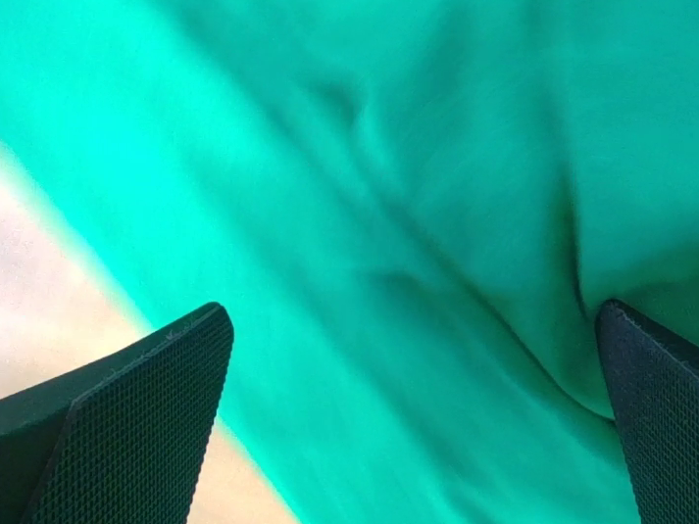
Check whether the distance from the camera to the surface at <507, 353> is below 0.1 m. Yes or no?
no

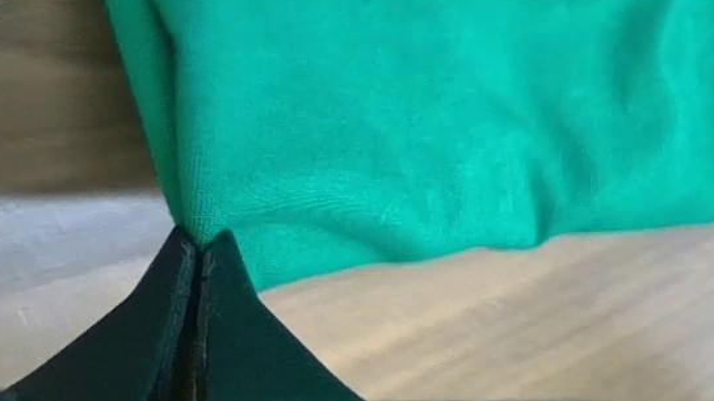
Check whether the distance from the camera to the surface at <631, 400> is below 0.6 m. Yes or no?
yes

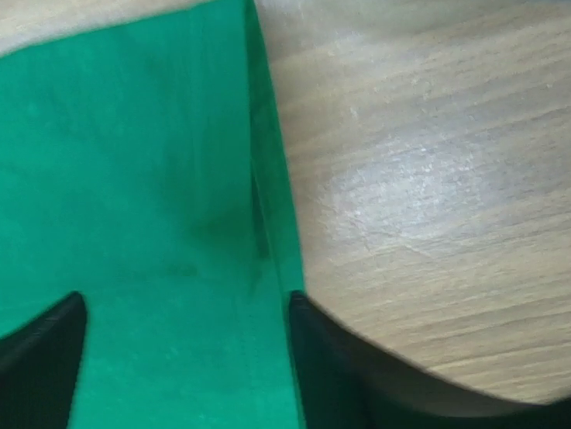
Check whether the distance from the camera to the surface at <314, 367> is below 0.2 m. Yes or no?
yes

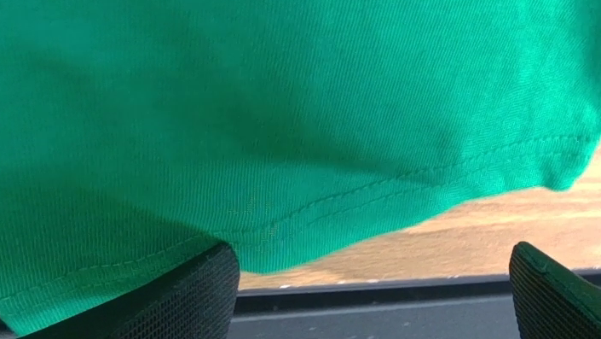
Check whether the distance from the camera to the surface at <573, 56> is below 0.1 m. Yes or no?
no

